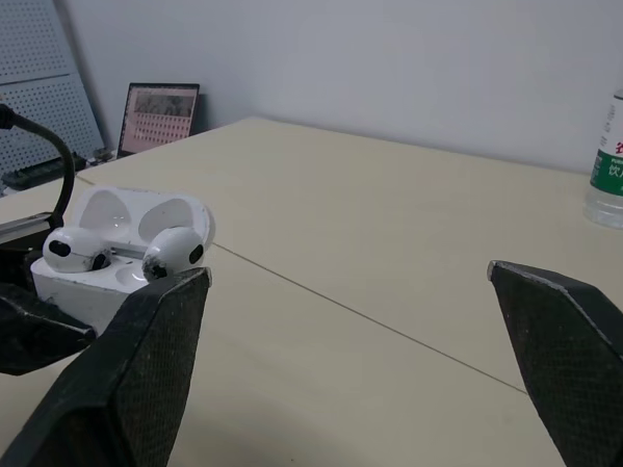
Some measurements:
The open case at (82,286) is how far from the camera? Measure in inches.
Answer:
5.1in
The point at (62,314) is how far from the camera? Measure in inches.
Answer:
5.3in
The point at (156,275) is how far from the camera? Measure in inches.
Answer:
5.1in
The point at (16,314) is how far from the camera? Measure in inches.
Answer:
5.1in
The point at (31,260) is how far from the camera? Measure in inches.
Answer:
6.1in
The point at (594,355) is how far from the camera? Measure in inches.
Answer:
2.5in
